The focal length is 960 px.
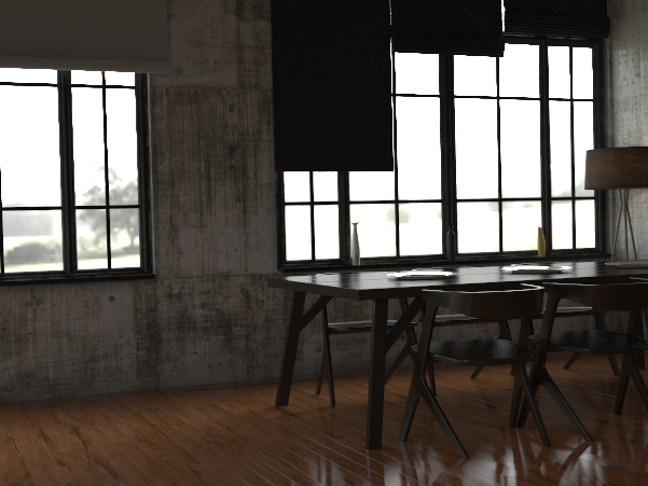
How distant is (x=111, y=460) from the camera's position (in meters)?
5.79

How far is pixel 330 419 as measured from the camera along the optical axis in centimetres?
686

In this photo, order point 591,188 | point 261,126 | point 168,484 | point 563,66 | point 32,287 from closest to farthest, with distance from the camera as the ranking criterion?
point 168,484 < point 32,287 < point 261,126 < point 591,188 < point 563,66

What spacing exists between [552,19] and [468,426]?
503 centimetres

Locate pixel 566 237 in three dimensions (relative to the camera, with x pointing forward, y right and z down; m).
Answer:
(10.15, 2.55, -0.06)

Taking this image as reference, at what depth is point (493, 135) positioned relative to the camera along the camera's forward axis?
9.76m

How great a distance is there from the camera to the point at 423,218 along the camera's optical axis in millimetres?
9447

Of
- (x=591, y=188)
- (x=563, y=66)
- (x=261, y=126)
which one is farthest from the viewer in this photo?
(x=563, y=66)

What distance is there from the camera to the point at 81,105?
810cm

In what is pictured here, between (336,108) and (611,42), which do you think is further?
(611,42)

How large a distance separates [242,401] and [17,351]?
192 centimetres

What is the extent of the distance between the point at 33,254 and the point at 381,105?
3512 mm

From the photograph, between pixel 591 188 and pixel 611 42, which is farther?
pixel 611 42

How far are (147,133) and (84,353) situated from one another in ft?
6.50

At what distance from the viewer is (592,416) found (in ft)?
22.3

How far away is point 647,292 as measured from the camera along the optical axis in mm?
6135

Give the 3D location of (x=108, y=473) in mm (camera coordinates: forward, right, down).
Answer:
(5492, -1249, 1336)

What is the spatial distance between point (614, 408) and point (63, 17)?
535cm

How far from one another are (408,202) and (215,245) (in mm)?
2041

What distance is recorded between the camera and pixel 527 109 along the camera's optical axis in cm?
993

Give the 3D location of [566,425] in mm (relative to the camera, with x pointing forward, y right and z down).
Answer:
(6546, 1647, 1239)

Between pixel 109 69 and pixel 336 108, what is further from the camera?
pixel 336 108

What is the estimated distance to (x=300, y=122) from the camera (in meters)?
8.82
